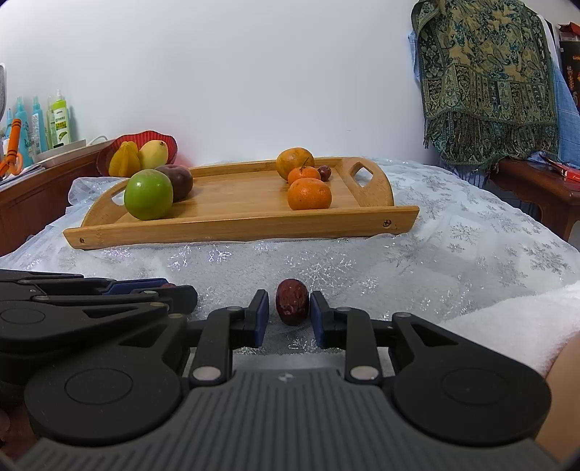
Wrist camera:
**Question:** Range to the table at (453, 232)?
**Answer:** I'd say 0.235 metres.

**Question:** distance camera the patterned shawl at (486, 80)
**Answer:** About 0.523 metres.

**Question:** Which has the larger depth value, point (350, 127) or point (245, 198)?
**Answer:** I think point (350, 127).

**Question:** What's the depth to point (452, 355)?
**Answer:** About 0.057 metres from the camera.

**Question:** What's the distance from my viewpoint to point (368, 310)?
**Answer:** Maybe 0.160 metres.

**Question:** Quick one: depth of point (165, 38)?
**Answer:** Close to 0.577 metres.

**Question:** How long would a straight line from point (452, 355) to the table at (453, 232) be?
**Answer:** I'd say 0.219 metres.

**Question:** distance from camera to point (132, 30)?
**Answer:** Close to 0.549 metres.

